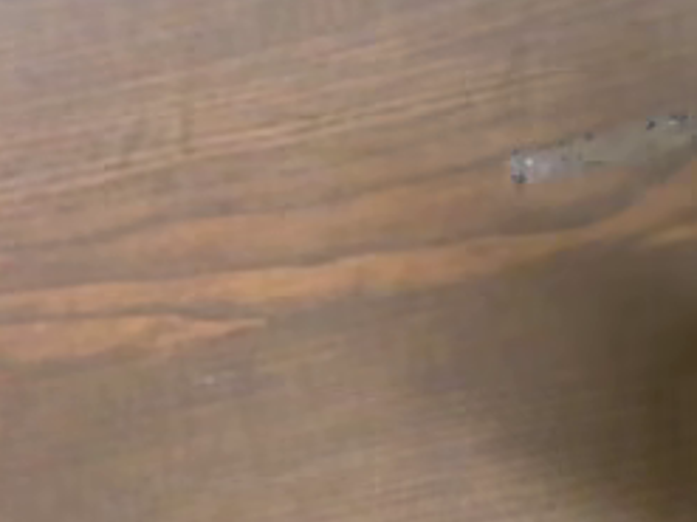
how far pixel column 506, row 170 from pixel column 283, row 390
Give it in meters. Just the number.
0.117
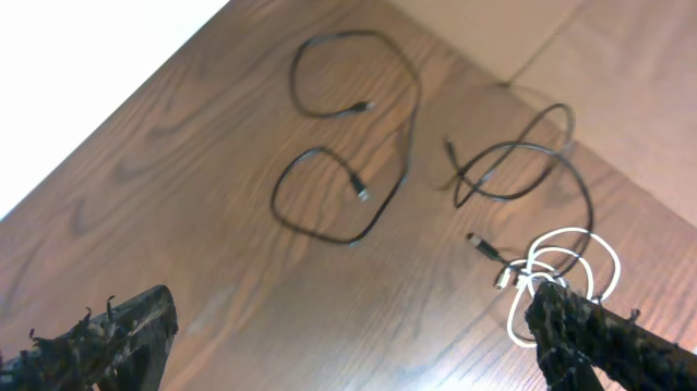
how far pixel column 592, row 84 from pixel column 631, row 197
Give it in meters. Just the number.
0.178
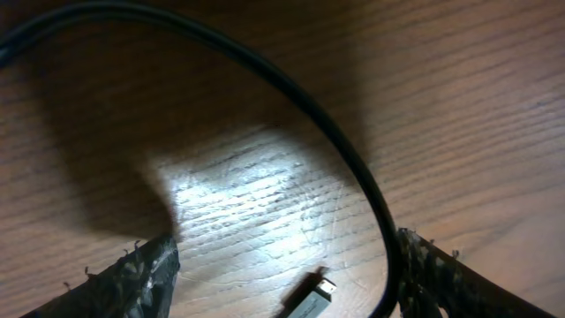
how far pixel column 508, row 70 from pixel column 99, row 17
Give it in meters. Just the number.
0.129
